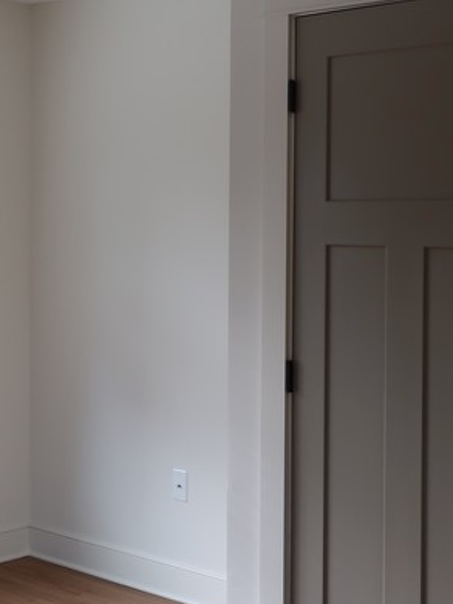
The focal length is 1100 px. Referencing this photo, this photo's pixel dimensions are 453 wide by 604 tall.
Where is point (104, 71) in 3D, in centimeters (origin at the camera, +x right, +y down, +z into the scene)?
(-52, -98, 465)

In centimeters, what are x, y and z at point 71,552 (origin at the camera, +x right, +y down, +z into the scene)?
(-68, 111, 492)

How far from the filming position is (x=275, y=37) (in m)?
3.18

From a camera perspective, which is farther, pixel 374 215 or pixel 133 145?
pixel 133 145

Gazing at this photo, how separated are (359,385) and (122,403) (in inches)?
71.2

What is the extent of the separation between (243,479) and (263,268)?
65cm

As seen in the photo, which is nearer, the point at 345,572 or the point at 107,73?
the point at 345,572

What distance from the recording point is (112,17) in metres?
4.60

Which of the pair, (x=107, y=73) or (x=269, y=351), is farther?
(x=107, y=73)

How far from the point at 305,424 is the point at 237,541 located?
1.51ft

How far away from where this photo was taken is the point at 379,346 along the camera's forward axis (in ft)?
9.96

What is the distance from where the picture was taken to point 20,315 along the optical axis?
5041 millimetres

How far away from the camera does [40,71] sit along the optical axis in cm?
493

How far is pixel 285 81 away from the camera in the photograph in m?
3.16

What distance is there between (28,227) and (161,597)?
1746 millimetres

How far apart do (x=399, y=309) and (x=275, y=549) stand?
828mm

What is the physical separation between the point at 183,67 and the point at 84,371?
1412 mm

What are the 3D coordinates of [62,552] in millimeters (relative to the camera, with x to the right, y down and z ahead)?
(-732, 1115, 4962)

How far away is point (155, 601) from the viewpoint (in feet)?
14.8

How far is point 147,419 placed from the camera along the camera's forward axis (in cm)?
460

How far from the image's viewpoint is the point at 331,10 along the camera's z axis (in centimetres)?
307
